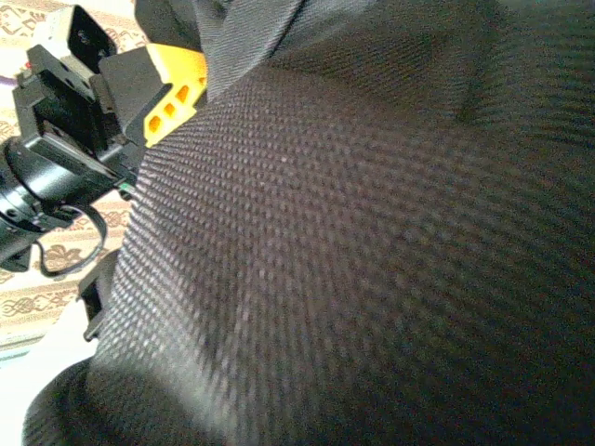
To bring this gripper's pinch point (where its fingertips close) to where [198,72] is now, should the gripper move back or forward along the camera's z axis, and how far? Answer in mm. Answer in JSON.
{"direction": "forward", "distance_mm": 118}

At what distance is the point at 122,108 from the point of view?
201mm

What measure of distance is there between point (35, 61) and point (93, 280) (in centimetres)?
19.9

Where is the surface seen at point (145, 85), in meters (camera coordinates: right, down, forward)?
(-0.087, -0.077, 0.202)

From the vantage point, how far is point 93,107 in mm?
211

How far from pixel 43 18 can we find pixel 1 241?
1.357 ft

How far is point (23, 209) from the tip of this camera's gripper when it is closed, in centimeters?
20.5

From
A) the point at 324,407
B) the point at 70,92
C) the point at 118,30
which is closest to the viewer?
the point at 324,407

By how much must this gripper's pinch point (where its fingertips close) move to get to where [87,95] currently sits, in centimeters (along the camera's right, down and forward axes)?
(-12.7, -11.1, 11.9)

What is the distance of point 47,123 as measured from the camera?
0.182 meters

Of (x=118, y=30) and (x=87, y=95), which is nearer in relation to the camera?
(x=87, y=95)

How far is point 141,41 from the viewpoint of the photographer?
0.544m

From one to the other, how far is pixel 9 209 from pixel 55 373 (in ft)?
0.547

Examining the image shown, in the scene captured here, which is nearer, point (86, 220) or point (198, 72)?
point (198, 72)

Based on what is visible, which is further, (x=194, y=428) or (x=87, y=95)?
(x=87, y=95)

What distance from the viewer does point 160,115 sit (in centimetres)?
20.6

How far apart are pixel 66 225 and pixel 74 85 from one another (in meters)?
0.085

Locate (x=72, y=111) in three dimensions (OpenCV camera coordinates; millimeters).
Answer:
(-124, -61, 196)

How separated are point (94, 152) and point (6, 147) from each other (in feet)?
0.180

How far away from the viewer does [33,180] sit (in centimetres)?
20.5

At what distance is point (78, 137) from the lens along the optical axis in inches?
7.81

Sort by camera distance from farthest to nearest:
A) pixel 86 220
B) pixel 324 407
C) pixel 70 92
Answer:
pixel 86 220 → pixel 70 92 → pixel 324 407

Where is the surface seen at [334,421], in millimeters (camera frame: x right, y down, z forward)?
(5, 29, 52)

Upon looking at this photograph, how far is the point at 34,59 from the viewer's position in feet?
0.632

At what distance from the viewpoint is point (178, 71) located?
20.5cm

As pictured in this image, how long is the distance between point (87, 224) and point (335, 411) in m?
0.654
